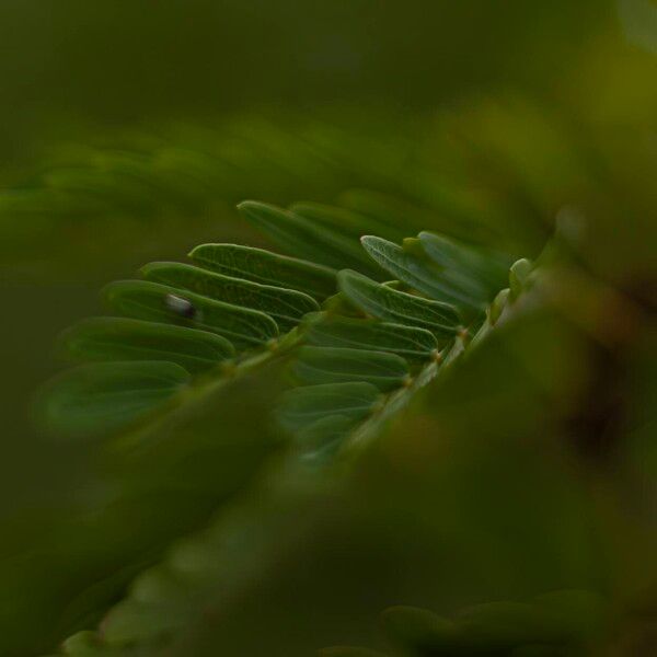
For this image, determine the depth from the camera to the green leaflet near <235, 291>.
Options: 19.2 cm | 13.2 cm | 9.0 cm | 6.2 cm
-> 9.0 cm
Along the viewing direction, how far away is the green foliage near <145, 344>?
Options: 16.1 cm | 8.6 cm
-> 8.6 cm
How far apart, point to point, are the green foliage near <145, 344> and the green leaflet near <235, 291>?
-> 0.7 cm.
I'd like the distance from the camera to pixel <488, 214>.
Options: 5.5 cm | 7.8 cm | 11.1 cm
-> 11.1 cm
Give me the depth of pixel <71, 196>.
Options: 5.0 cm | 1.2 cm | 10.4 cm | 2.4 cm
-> 10.4 cm
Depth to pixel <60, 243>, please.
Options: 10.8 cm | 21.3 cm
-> 10.8 cm
